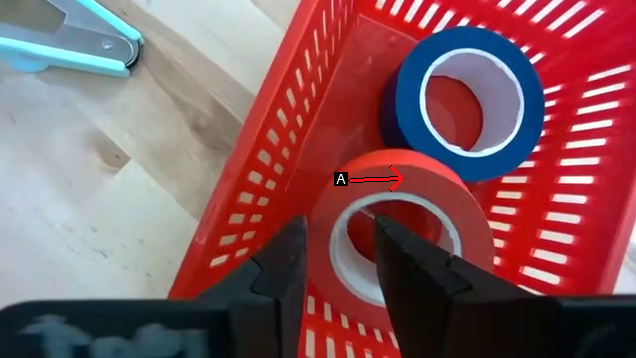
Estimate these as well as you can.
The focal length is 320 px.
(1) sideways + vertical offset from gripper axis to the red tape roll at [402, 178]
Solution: 0.017 m to the right / 0.019 m up.
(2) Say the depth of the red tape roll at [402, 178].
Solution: Around 0.104 m.
